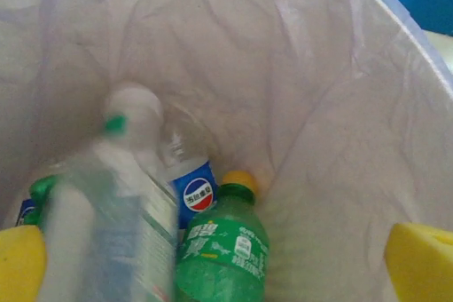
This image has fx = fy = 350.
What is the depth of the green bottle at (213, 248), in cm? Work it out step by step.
True size ≈ 5.8 cm
Endpoints: (181, 247), (268, 251)
Apparent size = √((268 - 181)² + (251 - 247)²) = 87 px
Distance from the camera = focal length · true size / apparent size = 350 · 5.8 / 87 = 23.3 cm
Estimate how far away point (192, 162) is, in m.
0.284
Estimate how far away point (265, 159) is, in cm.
26.8
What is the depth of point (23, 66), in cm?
19.6
